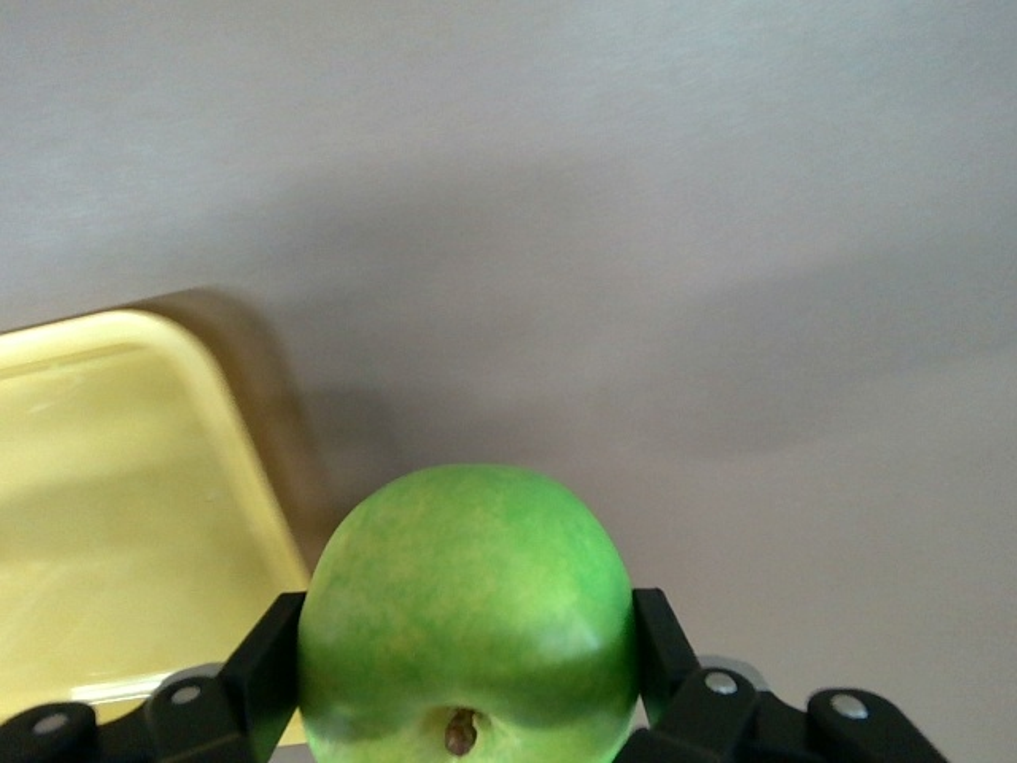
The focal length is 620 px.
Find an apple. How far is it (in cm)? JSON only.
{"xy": [461, 587], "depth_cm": 12.5}
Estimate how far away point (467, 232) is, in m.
0.268
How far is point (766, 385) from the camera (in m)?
0.290
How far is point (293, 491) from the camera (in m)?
0.324
